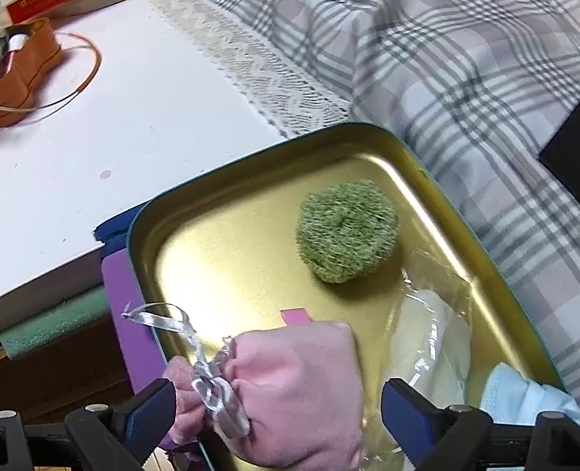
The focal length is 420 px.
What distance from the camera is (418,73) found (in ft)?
0.95

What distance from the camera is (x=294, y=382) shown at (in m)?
0.19

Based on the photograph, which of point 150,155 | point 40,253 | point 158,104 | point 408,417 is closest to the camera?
point 408,417

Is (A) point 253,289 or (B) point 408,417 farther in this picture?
(A) point 253,289

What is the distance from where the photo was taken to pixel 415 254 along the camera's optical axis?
0.27m

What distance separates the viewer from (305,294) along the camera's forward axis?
26.1cm

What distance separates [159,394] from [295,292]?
0.502 feet

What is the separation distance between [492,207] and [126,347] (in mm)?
248

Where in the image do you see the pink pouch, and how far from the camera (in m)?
[300,401], 0.185 m

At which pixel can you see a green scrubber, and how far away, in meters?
(346, 238), 0.234 meters

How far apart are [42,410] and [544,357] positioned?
0.59 metres

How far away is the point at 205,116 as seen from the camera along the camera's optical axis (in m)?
0.38

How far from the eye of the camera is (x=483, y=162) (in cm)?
25.2

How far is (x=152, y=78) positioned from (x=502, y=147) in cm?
34.4

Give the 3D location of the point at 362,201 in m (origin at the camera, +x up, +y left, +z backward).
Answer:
(0.020, -0.041, -0.241)

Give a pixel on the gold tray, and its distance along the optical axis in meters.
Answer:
(220, 258), 0.276 meters

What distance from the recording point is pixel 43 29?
1.346 feet

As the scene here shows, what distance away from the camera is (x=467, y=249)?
10.10 inches

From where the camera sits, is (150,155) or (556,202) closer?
(556,202)

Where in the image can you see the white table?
[22,173]

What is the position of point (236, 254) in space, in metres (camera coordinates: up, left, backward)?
(-0.012, 0.035, -0.277)

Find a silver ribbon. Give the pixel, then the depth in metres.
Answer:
(209, 389), 0.180 metres
